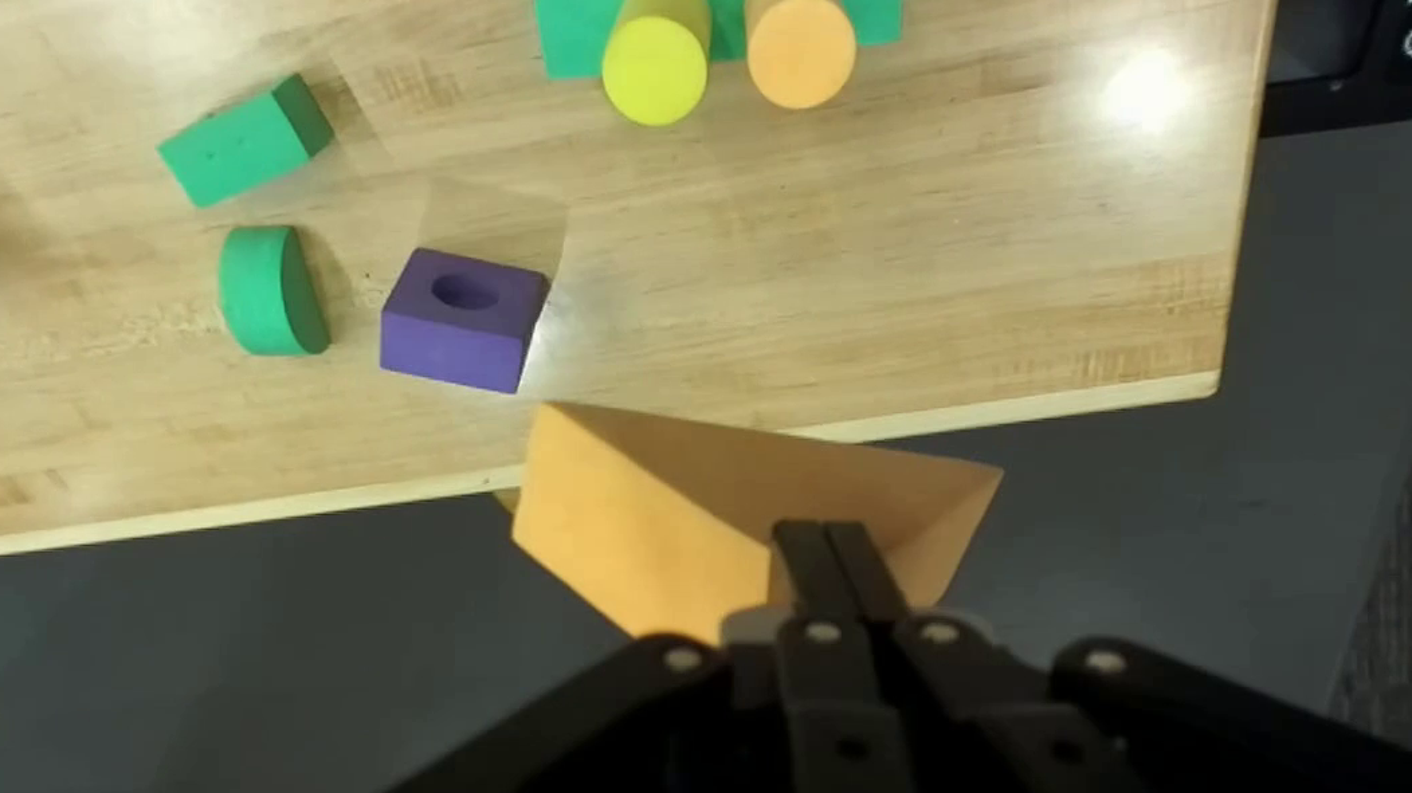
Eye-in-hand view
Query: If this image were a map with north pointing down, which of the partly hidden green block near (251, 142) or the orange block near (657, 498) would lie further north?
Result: the orange block
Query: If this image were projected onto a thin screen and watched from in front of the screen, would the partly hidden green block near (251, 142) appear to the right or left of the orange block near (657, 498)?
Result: left
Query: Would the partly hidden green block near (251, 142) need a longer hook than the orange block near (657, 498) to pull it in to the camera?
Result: yes
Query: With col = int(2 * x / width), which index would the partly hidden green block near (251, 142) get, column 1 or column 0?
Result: column 0
